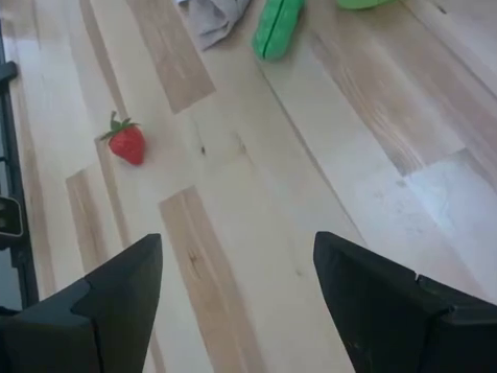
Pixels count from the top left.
<question>Left or right: where is the green pod near (279,18) relative to the jaws?</question>
<answer>right</answer>
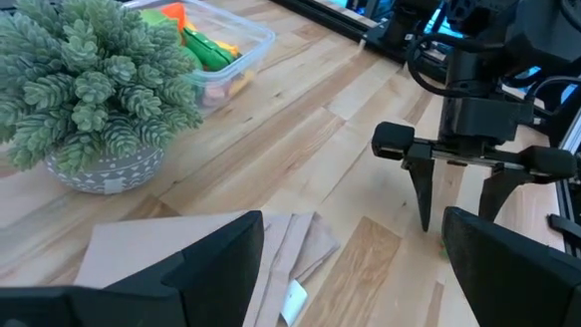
<question>Left or right: where is the container near (226,28) relative to the jaws?</question>
<answer>left</answer>
